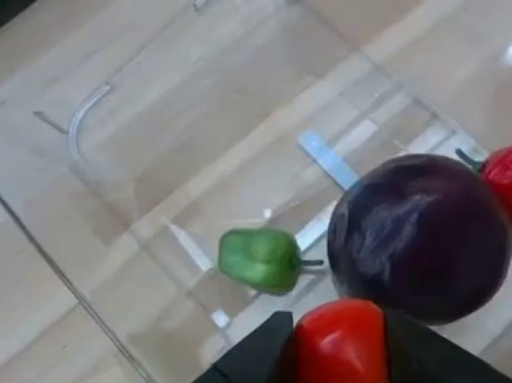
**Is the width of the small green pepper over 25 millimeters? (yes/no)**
Yes

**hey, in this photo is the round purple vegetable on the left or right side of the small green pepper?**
Right

